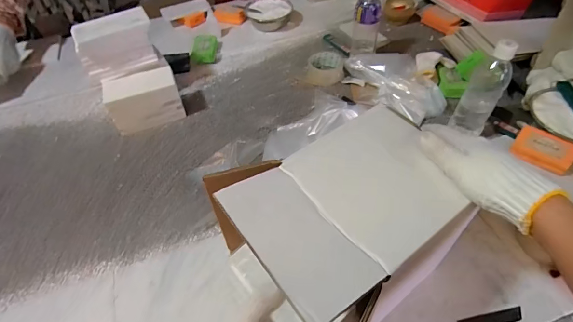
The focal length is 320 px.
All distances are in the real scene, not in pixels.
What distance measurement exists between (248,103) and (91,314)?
530 millimetres

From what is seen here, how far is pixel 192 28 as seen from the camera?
1.089 meters

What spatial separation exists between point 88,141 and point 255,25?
59.9 cm

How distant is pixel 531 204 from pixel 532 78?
2.142 ft

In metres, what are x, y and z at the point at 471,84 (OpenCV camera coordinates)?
(0.361, -0.149, 0.624)

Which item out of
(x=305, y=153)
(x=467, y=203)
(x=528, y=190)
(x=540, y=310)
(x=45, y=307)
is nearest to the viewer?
(x=528, y=190)

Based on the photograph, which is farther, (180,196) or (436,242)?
(180,196)

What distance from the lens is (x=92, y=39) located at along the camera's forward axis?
69.4 cm

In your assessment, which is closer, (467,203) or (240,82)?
(467,203)

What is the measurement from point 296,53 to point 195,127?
1.287ft

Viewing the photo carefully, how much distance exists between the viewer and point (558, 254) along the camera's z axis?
0.853ft

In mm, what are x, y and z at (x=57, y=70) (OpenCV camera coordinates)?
(-668, -264, 942)

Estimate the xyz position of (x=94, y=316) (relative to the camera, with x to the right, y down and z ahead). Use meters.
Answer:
(-0.291, 0.235, 0.495)

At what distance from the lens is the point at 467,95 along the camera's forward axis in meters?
0.638

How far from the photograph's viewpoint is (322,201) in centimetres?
32.4

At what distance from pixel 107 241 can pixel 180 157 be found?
0.212 metres

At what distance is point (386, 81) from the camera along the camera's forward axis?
0.783m

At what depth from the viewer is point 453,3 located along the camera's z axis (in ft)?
3.269

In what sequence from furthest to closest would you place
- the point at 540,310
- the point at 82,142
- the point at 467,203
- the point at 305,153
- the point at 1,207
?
the point at 82,142 > the point at 1,207 > the point at 540,310 > the point at 305,153 > the point at 467,203

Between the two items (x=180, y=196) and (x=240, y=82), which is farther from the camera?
(x=240, y=82)

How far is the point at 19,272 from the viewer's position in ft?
1.825

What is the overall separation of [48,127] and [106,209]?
352 mm

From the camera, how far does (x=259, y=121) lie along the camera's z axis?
76.5 centimetres
